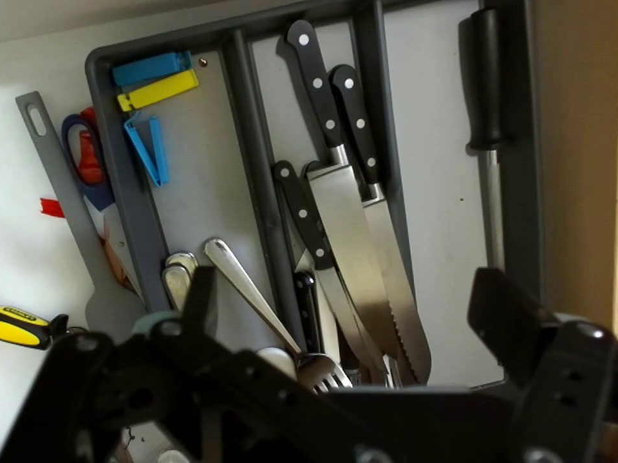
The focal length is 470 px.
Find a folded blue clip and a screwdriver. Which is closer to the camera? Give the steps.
Folded blue clip: pixel (147, 70), depth ≈ 35.6 cm
Screwdriver: pixel (7, 321), depth ≈ 41.3 cm
Depths: 35.6 < 41.3
Closer to the camera: folded blue clip
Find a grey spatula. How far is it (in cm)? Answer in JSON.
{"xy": [62, 173], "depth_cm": 39.0}
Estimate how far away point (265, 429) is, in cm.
8.0
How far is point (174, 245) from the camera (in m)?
0.420
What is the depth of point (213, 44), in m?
0.370
